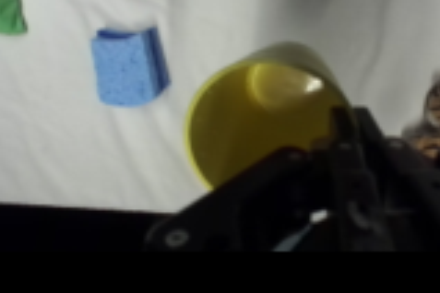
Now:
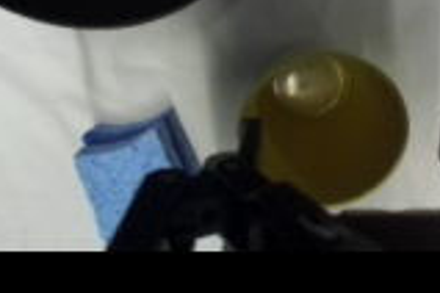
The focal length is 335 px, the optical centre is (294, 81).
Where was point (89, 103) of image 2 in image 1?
[105, 12]
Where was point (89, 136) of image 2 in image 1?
[100, 32]
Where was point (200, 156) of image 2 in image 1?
[168, 62]
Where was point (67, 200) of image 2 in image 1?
[79, 72]
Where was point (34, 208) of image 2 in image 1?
[57, 72]
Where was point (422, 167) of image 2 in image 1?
hidden
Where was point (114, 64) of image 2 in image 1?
out of view
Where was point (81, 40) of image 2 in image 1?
out of view
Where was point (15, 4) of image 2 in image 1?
out of view
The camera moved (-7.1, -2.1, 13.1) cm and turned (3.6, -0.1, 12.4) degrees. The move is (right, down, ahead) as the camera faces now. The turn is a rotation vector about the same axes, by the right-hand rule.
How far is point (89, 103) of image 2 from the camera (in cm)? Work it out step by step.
In image 1: (105, 12)
Lens distortion: small
Without the rotation = (105, 12) rotated by (-3.6, 0.1, -12.4) degrees = (99, 75)
Parallax in y = 75 − 103 = -28 px
Pixels from centre = 75 − 81 = -6 px
Depth = (focal length × move down − pixels from centre × move ahead) / parallax = (335 × (-2.1) − (-6) × 13.1) / (-28) = (-703.5 − (-78.6)) / (-28) = -624.9 / (-28) = 22.3 cm
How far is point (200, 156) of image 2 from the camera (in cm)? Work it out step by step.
In image 1: (168, 62)
Lens distortion: small
Without the rotation = (168, 62) rotated by (-3.6, 0.1, -12.4) degrees = (170, 110)
Parallax in y = 110 − 156 = -46 px
Pixels from centre = 110 − 81 = 29 px
Depth = (focal length × move down − pixels from centre × move ahead) / parallax = (335 × (-2.1) − 29 × 13.1) / (-46) = (-703.5 − 379.9) / (-46) = -1083.4 / (-46) = 23.6 cm
